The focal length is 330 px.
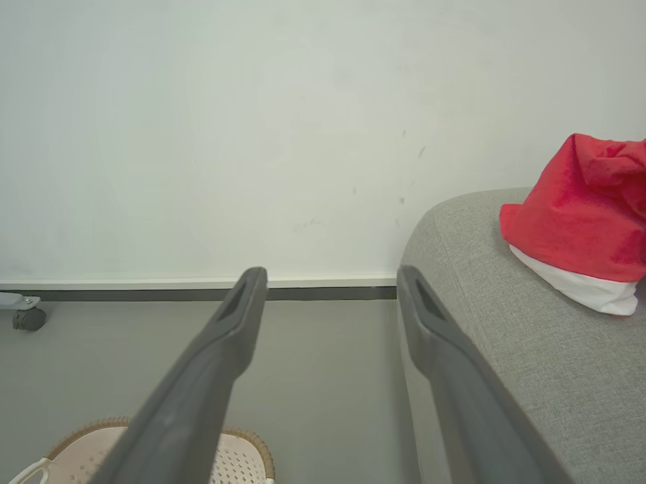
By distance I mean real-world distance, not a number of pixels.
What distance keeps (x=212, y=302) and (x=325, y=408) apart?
39.8cm

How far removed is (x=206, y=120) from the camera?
1.940 ft

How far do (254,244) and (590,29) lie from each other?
67.0cm

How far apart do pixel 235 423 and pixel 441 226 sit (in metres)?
0.478

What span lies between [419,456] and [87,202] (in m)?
0.771

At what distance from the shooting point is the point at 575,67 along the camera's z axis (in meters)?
0.476

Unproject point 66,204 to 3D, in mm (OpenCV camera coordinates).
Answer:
(-536, -79, 712)

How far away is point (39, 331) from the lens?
2.560ft

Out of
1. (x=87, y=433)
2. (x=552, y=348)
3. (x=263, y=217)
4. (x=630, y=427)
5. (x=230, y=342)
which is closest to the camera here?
(x=230, y=342)

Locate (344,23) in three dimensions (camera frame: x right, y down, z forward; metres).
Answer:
(0.033, -0.318, 0.493)

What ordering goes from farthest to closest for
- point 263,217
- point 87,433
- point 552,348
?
1. point 263,217
2. point 87,433
3. point 552,348

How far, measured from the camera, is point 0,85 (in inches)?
23.56

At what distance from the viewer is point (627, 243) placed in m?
0.226

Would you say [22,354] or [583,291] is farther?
[22,354]

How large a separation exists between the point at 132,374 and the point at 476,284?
0.682 meters

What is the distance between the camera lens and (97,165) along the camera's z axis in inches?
25.93

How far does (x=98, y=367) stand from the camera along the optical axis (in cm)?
68.4

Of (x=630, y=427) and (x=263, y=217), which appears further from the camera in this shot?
(x=263, y=217)

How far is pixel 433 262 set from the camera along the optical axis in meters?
0.388

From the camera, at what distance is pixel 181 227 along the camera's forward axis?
0.709 m

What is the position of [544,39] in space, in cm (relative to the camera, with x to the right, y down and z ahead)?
(32.3, -29.7, 46.5)

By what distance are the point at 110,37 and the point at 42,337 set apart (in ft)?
2.200
